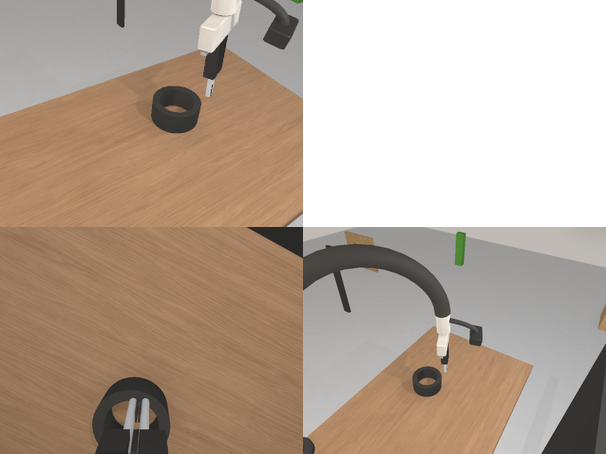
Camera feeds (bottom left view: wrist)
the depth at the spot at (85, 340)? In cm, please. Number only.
27.1
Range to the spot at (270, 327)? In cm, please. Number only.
26.4
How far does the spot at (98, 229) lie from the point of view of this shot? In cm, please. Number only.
24.7
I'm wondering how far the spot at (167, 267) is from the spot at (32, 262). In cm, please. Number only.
19.6
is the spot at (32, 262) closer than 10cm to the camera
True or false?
False.
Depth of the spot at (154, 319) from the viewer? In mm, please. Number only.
265
